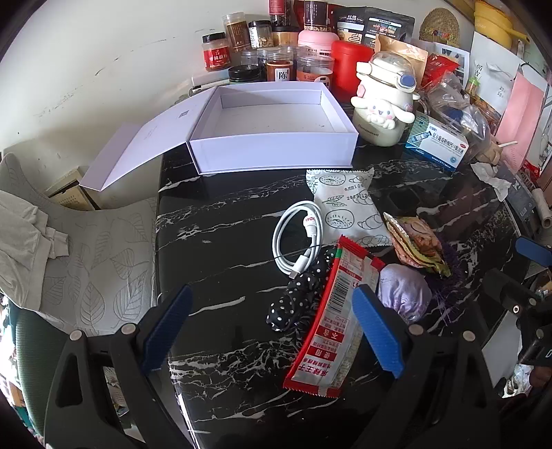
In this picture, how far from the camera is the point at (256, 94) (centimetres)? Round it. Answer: approx. 40 centimetres
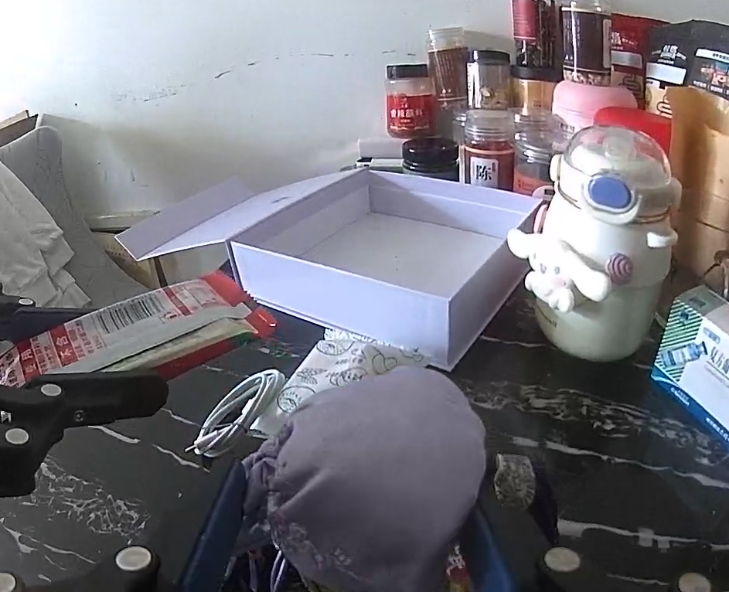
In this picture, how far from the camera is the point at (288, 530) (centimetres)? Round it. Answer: approx. 10 centimetres
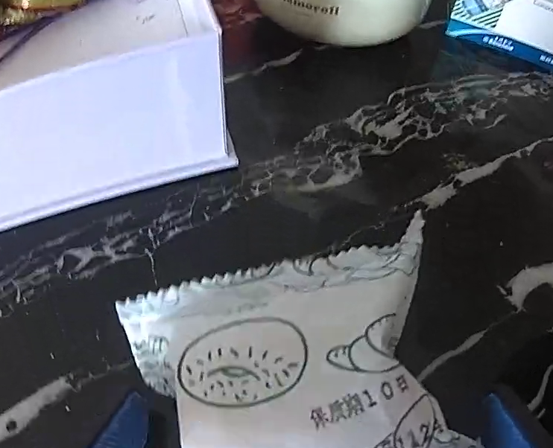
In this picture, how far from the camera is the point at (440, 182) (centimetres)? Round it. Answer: approx. 18 centimetres
